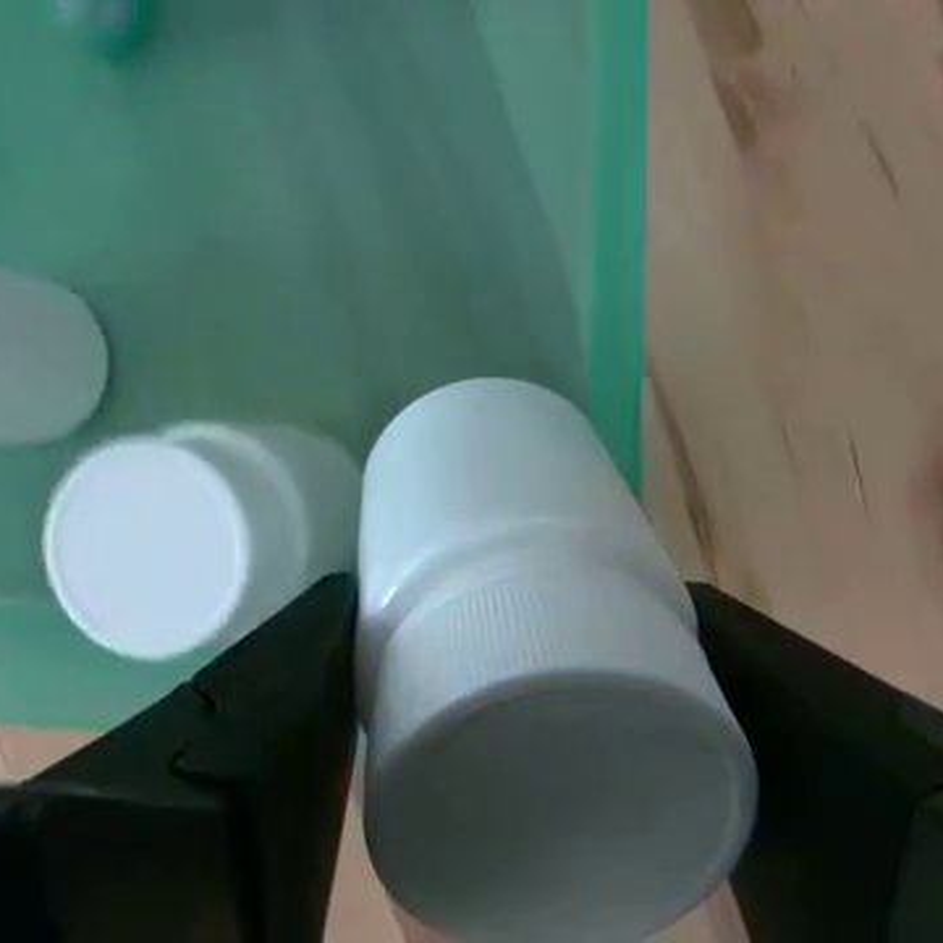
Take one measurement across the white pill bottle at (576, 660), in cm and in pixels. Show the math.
Physical size ≈ 3.5 cm
Opposite edges: (357, 660), (705, 660)
Size in pixels = 705 - 357 = 348 px
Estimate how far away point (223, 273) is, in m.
0.227
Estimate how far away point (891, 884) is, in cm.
6.3
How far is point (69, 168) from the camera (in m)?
0.230
